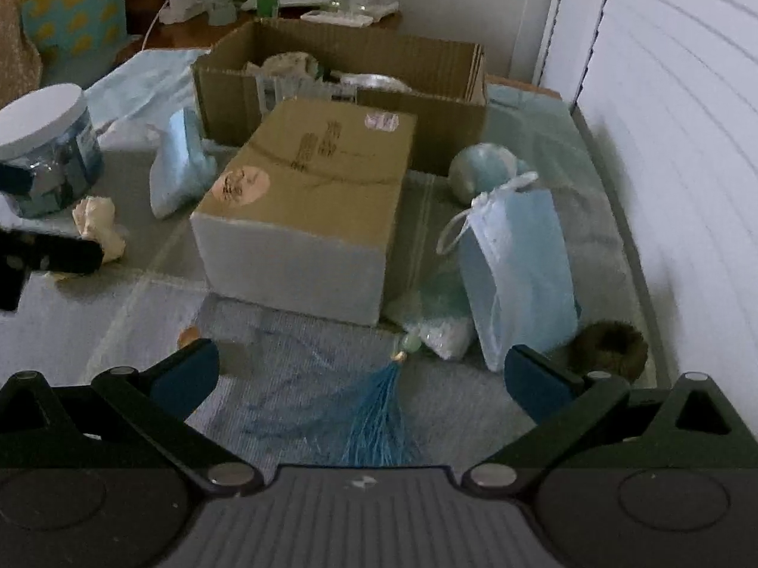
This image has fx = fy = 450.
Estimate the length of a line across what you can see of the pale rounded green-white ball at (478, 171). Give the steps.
Physical span ≈ 5.3 cm
Opposite edges: (447, 181), (521, 159)
Span in pixels = sqrt((521 - 447)^2 + (181 - 159)^2) = 77 px
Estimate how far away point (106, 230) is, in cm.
23.8
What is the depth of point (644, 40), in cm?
31.0
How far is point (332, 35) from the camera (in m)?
0.394
